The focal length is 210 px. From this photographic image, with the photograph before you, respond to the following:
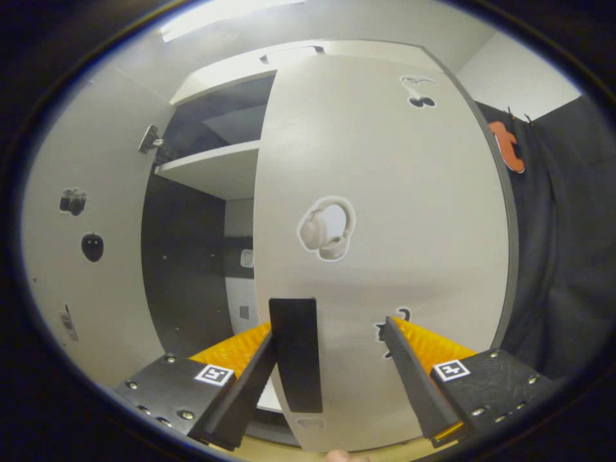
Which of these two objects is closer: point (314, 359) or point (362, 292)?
point (314, 359)

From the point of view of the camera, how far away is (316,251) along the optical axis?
0.163 meters

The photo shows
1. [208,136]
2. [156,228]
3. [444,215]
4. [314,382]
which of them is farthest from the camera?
[208,136]

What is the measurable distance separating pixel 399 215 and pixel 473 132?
0.528 feet

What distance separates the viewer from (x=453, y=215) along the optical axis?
149 millimetres

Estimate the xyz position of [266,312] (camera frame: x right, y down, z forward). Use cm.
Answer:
(-3.7, 7.9, 16.2)

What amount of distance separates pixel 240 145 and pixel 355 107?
0.171m

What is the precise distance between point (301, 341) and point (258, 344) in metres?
0.033

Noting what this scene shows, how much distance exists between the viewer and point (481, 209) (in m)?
0.145

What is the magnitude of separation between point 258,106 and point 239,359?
1.419ft

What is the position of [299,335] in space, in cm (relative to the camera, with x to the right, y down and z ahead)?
(-0.8, 8.3, 12.8)

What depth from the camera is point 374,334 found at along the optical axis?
149 millimetres

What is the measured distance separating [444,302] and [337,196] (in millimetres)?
145

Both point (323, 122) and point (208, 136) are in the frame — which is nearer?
point (323, 122)

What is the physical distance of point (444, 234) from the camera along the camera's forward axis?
0.488 ft

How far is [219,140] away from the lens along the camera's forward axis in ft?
1.454

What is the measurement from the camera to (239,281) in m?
0.493

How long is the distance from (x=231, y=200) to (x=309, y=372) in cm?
47.7

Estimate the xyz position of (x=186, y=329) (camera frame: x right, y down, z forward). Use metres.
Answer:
(-0.266, 0.230, 0.333)

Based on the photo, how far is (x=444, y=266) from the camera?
146mm

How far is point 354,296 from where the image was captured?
155mm

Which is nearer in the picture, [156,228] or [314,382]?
[314,382]

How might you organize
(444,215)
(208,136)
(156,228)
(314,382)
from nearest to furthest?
1. (314,382)
2. (444,215)
3. (156,228)
4. (208,136)
